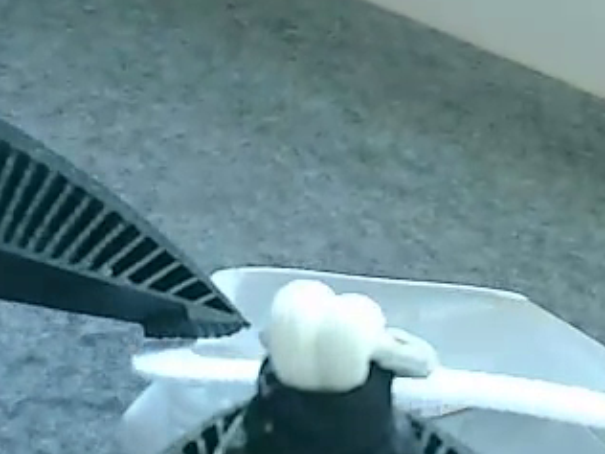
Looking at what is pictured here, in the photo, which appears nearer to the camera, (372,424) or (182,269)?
(372,424)

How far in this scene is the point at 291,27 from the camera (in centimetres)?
50.4

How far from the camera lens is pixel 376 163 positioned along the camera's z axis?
423 millimetres

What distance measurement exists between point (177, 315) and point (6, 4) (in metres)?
0.343

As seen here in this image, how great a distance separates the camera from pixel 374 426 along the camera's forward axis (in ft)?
0.377

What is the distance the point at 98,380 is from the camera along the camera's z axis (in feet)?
0.998

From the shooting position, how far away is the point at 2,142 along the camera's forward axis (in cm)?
15.8

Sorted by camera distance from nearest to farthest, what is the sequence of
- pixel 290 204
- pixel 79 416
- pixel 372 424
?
pixel 372 424 → pixel 79 416 → pixel 290 204

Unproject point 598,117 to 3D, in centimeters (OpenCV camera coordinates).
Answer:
(17.2, -6.4, 49.4)

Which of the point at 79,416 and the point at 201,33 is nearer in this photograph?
the point at 79,416

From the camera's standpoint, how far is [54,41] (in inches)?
17.87

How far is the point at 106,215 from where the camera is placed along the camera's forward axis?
170 millimetres

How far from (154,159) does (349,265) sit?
0.336 feet

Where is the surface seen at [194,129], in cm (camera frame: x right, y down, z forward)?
(-5.1, -4.6, 41.8)

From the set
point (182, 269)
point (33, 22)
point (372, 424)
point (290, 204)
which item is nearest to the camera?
point (372, 424)

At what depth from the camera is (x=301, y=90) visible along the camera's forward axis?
1.500ft

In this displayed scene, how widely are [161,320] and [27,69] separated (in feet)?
0.931

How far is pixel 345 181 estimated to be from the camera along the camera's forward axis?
408mm

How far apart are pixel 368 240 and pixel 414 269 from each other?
0.081 ft

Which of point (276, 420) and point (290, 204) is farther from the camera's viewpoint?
point (290, 204)

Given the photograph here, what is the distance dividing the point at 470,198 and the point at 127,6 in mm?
219

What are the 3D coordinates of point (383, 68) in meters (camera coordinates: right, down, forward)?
(0.046, -0.090, 0.490)

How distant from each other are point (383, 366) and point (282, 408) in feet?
0.048
